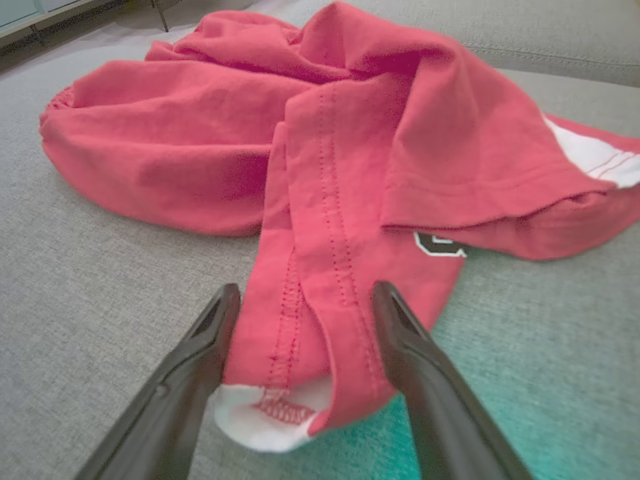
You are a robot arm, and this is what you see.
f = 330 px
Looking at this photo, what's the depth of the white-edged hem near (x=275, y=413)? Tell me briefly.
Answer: 8.4 cm, roughly.
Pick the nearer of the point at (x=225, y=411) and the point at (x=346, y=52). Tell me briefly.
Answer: The point at (x=225, y=411).
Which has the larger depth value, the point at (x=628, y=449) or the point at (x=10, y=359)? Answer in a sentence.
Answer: The point at (x=10, y=359) is deeper.
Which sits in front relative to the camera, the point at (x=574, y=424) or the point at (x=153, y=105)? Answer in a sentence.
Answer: The point at (x=574, y=424) is closer to the camera.
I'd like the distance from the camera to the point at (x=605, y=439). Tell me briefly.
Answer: Looks like 8.4 cm.
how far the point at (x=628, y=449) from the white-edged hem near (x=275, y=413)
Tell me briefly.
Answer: Close to 9.4 cm.
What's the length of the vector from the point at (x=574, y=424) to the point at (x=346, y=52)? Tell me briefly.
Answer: ~15.6 cm
